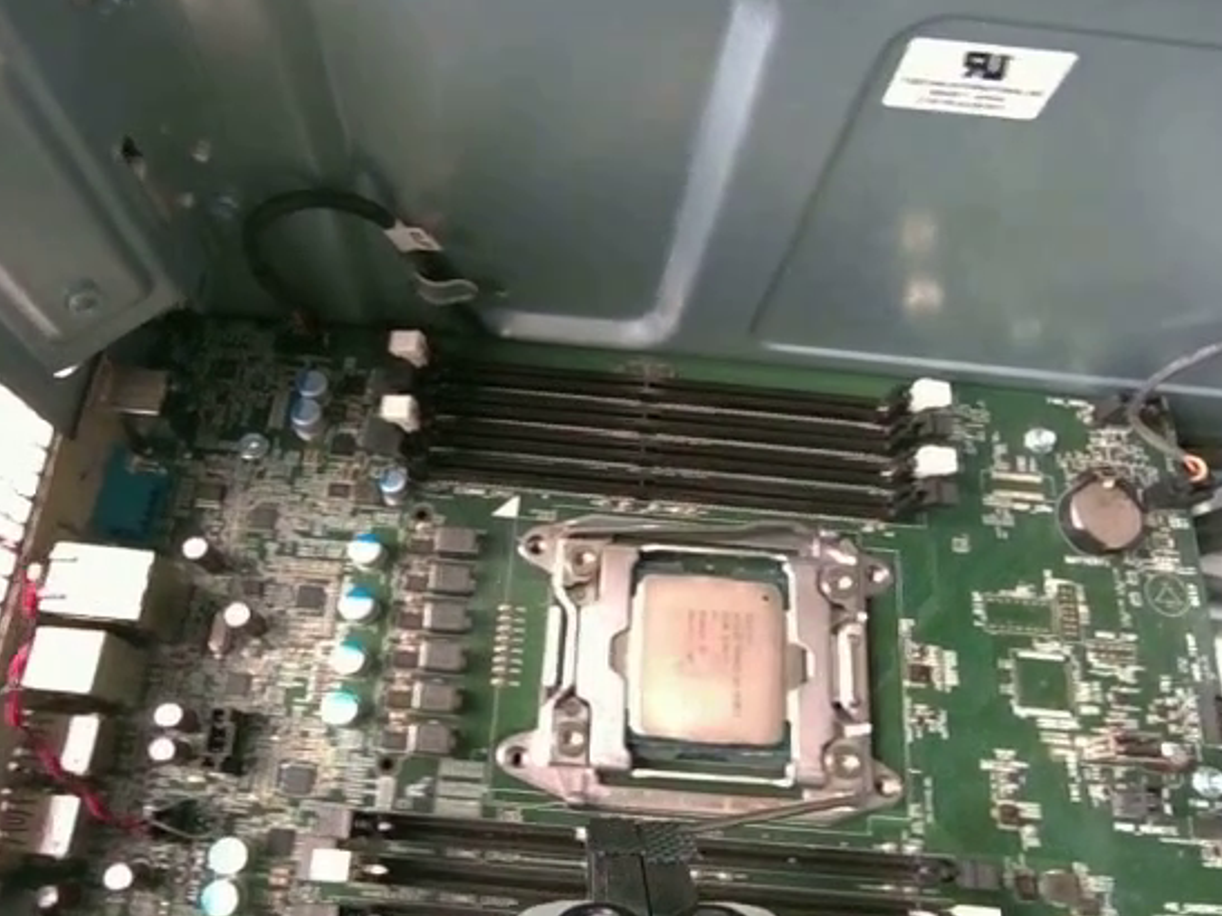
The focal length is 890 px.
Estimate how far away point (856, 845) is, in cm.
21.9
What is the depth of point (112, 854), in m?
0.204
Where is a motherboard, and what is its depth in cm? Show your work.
Pixel: (867, 626)
Endpoints: (141, 665), (1214, 665)
Apparent size = 1214 - 141 = 1073 px
Actual size ≈ 28.8 cm
Distance from the camera = focal length × actual size / apparent size = 890 × 28.8 / 1073 = 23.9 cm
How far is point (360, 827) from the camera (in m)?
0.203
